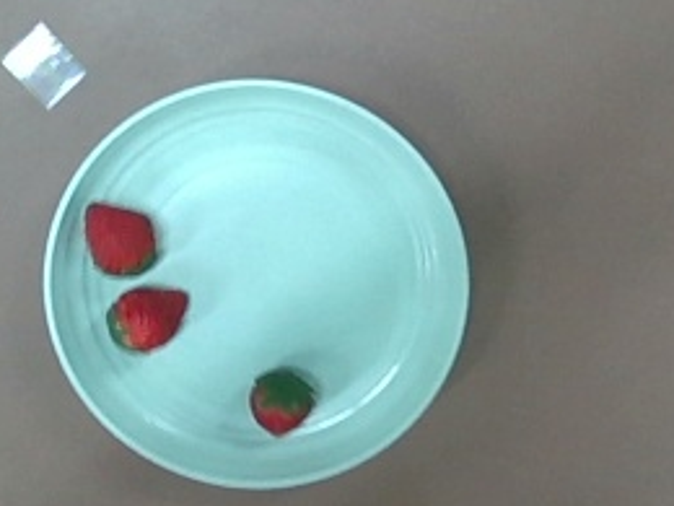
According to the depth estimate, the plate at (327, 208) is 493 millimeters from the camera.
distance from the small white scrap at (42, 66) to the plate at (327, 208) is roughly 146 millimeters
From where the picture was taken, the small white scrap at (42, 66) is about 478 millimeters away.
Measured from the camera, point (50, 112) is 482 millimeters away.
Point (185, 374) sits 504 millimeters from the camera.
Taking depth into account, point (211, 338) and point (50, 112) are 130 millimeters apart.
